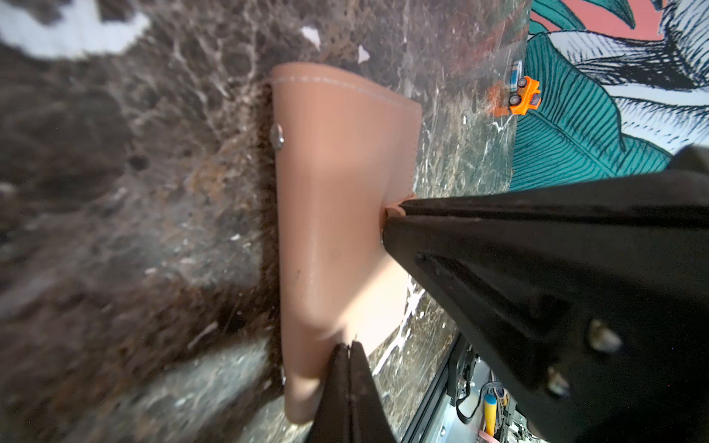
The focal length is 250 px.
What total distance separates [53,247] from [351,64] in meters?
0.098

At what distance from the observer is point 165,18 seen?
53 mm

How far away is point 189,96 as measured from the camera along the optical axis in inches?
2.29

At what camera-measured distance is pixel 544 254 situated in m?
0.057

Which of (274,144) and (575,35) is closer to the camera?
(274,144)

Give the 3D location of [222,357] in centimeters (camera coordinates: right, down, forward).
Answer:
(-3.7, 3.9, 7.3)

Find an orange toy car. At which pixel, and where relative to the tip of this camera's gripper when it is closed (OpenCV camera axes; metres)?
[524,95], offset (0.248, -0.208, 0.254)

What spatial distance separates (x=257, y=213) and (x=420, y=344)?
0.614 ft

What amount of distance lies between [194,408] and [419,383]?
7.97 inches

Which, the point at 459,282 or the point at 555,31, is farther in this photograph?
the point at 555,31

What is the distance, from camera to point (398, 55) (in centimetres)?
12.3

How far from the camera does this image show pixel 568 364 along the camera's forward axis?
0.212ft

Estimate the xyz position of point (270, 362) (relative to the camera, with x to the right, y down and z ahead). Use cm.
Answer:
(-2.7, 4.8, 8.7)

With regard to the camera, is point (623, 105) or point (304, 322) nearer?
point (304, 322)

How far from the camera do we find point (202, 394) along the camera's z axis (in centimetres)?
7.0

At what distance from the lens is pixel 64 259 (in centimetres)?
4.6

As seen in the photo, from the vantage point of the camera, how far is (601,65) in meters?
0.422

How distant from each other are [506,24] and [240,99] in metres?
0.350
